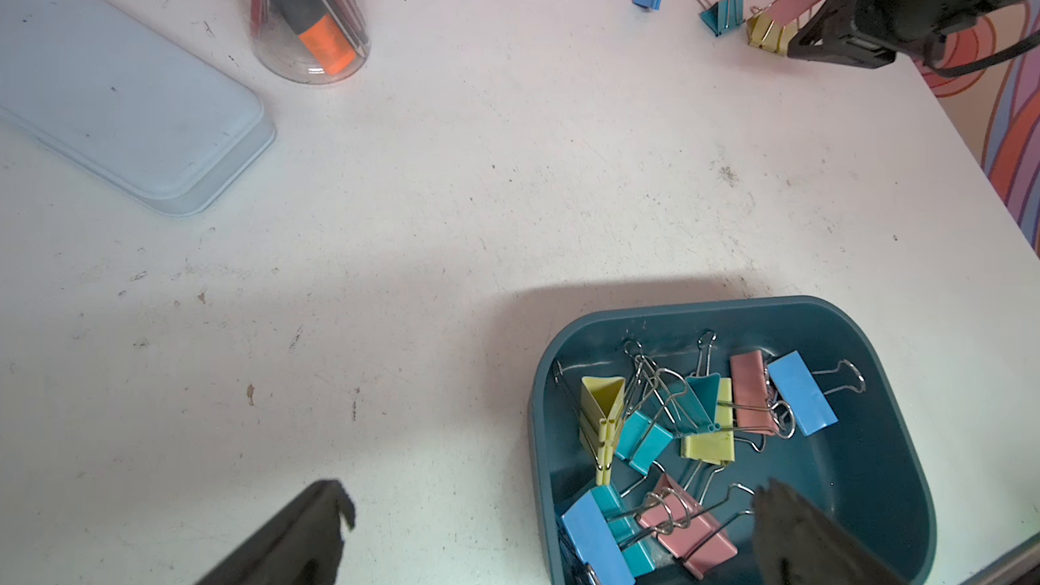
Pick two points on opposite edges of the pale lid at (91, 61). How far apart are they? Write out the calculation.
Actual size ≈ 9.4 cm
Edges: (42, 142), (122, 11)
Size in the image = √((122 - 42)² + (142 - 11)²) = 153 px
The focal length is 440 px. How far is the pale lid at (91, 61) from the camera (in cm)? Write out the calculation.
Distance from the camera = focal length × actual size / size in the image = 440 × 9.4 / 153 = 27.0 cm
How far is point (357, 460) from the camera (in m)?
0.25
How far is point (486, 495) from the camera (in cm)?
26.0
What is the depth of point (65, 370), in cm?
22.9
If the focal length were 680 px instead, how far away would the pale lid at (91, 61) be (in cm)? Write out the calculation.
Distance from the camera = focal length × actual size / size in the image = 680 × 9.4 / 153 = 41.8 cm
